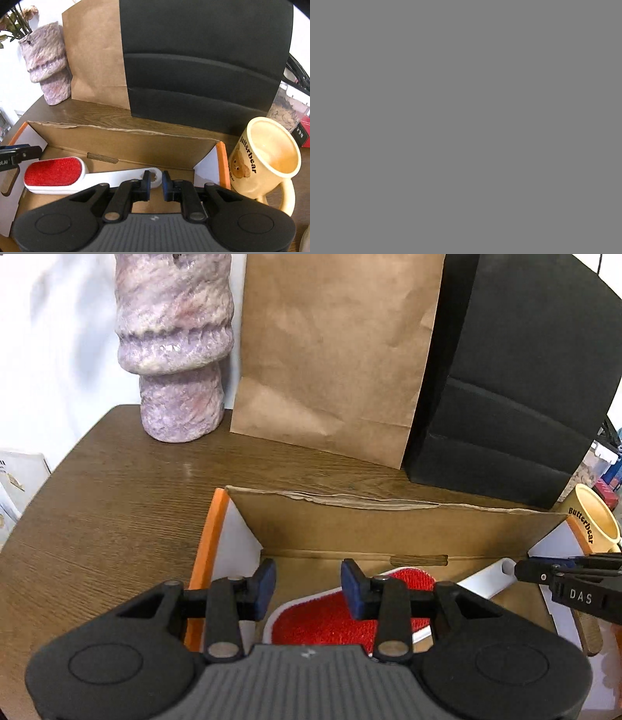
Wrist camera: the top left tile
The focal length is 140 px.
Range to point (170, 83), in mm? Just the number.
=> 216
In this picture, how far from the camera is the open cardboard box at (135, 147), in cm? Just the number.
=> 18.7
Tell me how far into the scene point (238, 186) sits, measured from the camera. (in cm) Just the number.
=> 16.4
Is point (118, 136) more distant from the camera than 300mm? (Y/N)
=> N
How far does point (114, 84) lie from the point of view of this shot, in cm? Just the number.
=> 27.4
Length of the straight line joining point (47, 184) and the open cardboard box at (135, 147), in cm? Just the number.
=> 14.6
